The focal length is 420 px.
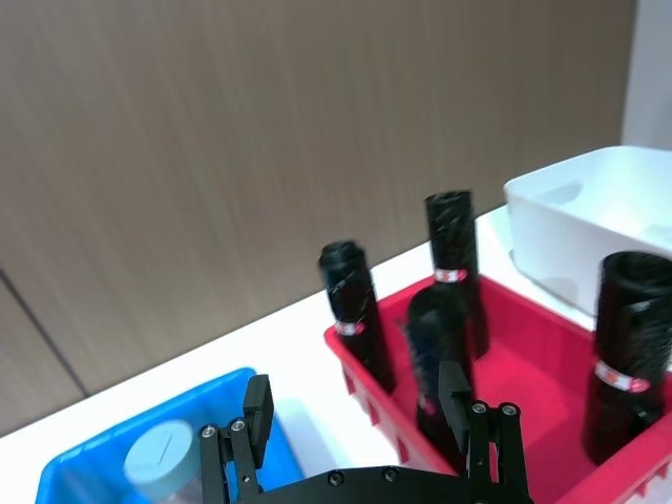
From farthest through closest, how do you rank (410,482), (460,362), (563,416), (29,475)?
(29,475) > (563,416) > (460,362) > (410,482)

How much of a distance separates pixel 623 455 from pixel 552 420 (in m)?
0.11

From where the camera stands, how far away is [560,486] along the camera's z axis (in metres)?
0.30

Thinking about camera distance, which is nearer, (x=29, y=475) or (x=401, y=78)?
(x=29, y=475)

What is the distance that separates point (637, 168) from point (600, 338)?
1.237 feet

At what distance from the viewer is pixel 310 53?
0.49m

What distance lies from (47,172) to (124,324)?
186mm

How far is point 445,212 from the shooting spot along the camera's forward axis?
0.38 meters

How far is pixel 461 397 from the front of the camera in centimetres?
15.1

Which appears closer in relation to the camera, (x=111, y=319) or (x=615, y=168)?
(x=111, y=319)

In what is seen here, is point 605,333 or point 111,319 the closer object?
point 605,333

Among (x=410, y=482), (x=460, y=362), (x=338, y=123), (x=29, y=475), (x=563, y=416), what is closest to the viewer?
(x=410, y=482)

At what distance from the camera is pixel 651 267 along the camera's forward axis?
0.24 meters

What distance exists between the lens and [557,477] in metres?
0.30

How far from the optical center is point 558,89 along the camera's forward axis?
0.69 m

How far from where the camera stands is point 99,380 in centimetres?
48.7

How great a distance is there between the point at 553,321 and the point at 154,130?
1.420 ft

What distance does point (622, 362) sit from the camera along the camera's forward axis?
250 mm

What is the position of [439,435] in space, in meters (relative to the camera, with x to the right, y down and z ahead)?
(0.067, 0.125, 0.273)

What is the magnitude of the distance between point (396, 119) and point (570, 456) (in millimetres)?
432

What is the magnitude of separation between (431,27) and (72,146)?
1.488ft

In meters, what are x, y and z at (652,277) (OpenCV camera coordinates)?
(0.182, 0.018, 0.237)

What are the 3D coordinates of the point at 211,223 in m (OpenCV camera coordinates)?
(-0.152, -0.028, 0.495)
